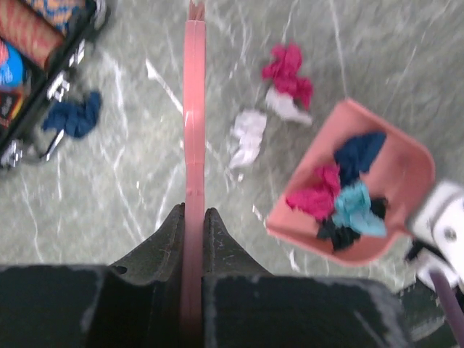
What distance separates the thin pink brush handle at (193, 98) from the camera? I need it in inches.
About 5.5 in.
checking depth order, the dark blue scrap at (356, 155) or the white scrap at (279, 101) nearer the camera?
The dark blue scrap.
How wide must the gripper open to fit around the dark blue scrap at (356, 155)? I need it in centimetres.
About 3.1 cm.
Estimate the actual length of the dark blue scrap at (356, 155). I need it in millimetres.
About 52 mm.
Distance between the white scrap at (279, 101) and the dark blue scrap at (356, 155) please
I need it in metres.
About 0.105 m.
